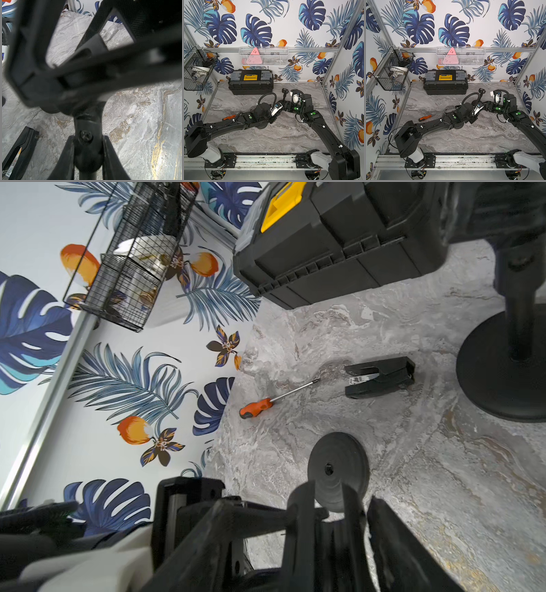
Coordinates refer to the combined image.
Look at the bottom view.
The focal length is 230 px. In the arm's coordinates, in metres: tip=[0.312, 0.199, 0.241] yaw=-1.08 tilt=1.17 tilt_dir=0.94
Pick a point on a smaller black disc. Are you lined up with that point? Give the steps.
Smaller black disc: pixel (338, 466)
Going straight down, the gripper lands at: (461, 521)
Offset right in the picture ~ -0.136 m
Offset up in the picture ~ 0.065 m
Picture right, in the arm's axes = (cos(yaw), sin(yaw)) = (cos(-1.08), sin(-1.08)) = (0.471, -0.882)
Picture up, in the arm's axes = (-sin(yaw), cos(yaw)) = (0.882, 0.471)
Move = offset right * picture right + offset up * picture up = -0.136 * (0.471, -0.882) + 0.065 * (0.882, 0.471) = (-0.007, 0.151) m
Goal = tip + move = (0.312, 0.199) + (-0.007, 0.151) = (0.305, 0.350) m
Distance to move = sqrt((-0.007)**2 + 0.151**2) = 0.151 m
Lined up (within 0.02 m)? 0.151 >= 0.02, so no
